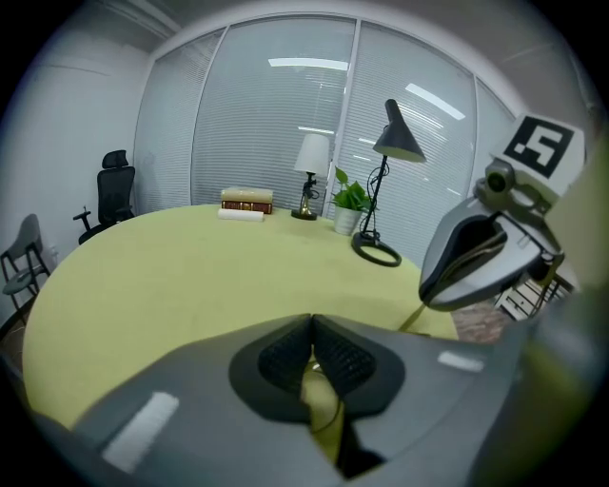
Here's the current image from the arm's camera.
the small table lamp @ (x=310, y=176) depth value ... 65.1 cm
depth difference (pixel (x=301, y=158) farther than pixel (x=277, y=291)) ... 37.9 cm
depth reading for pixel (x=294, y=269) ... 26.3 cm
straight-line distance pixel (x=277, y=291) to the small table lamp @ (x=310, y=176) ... 59.6 cm
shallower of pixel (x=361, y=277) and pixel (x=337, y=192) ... Pixel (x=361, y=277)
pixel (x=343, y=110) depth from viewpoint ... 69.4 cm
